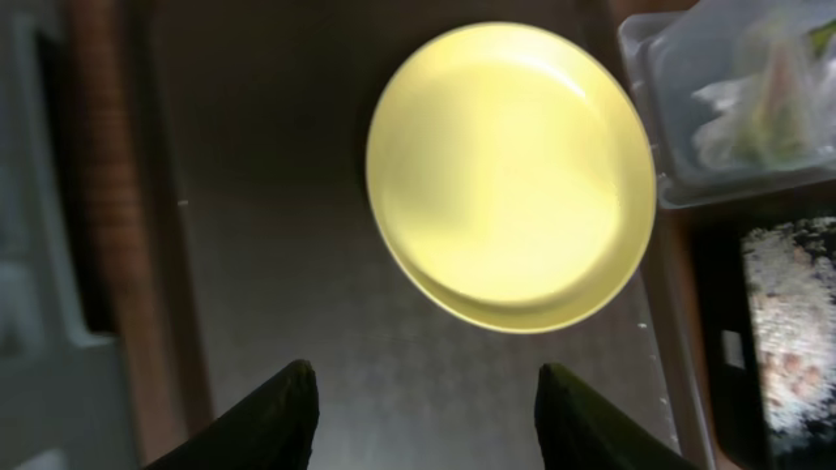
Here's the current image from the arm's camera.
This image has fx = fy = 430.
From the tips of the fingers, how far forward along the approach axis is the plate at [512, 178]?
Answer: approx. 0.187 m
how much do we shift the wrist sideways to center the fingers on the plate
Answer: 0.058 m right
